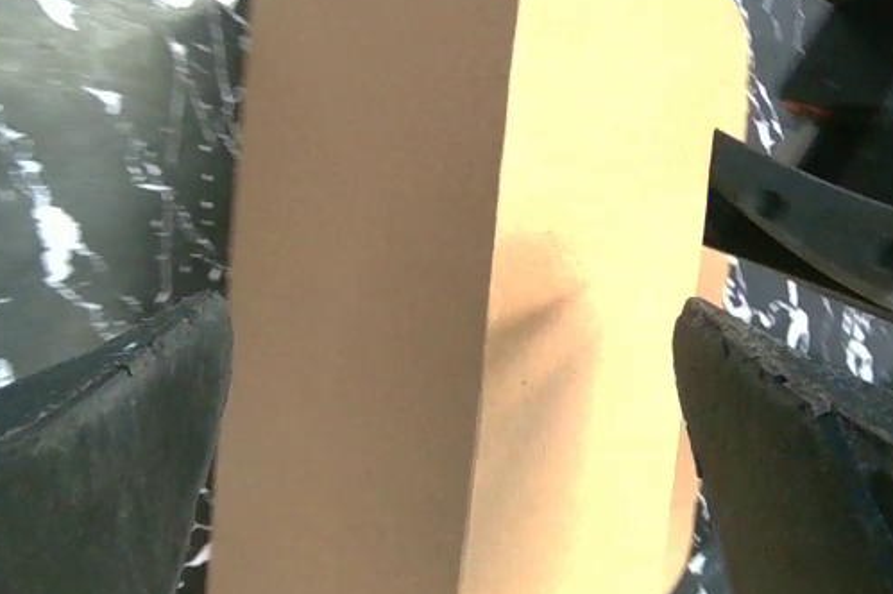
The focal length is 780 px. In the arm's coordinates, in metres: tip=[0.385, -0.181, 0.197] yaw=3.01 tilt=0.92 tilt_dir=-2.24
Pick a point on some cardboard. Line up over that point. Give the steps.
Cardboard: pixel (494, 76)
Spot straight below the gripper: (449, 301)
Gap right in the image ≈ 0.009 m
Gap up in the image ≈ 0.044 m
Image right, in the arm's axes = (cos(yaw), sin(yaw)) = (cos(3.01), sin(3.01)) = (-0.991, 0.131)
Image up, in the arm's axes = (-sin(yaw), cos(yaw)) = (-0.131, -0.991)
Move = gap right × image right + gap up × image up = 0.009 × (-0.991, 0.131) + 0.044 × (-0.131, -0.991) = (-0.015, -0.042) m
Target = tip + move = (0.385, -0.181) + (-0.015, -0.042) = (0.370, -0.223) m
Distance to move = √((-0.015)² + (-0.042)²) = 0.045 m
Lined up before the move (within 0.02 m)? 0.045 ≥ 0.02, so no
